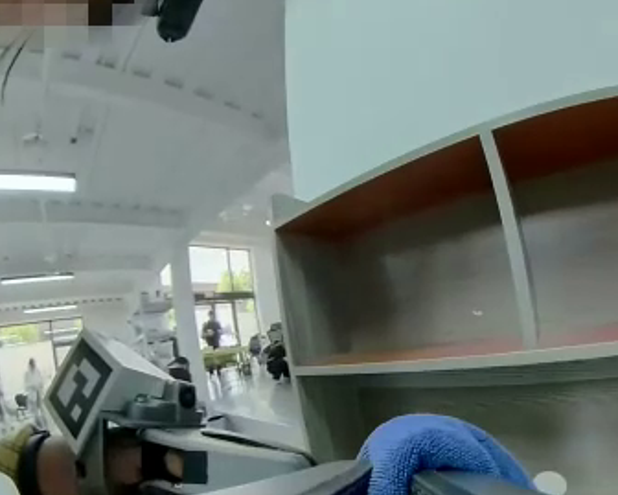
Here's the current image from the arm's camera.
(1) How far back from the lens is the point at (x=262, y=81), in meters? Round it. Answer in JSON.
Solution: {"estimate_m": 2.08}
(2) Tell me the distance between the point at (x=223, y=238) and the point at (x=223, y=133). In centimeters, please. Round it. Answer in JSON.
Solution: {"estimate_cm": 193}
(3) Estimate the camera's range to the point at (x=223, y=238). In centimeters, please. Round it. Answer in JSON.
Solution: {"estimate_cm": 416}
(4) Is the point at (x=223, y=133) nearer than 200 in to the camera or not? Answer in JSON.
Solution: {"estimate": true}
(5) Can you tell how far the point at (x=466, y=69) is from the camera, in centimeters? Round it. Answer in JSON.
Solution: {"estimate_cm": 38}
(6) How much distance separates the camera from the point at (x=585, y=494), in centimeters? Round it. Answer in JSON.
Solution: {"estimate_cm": 15}
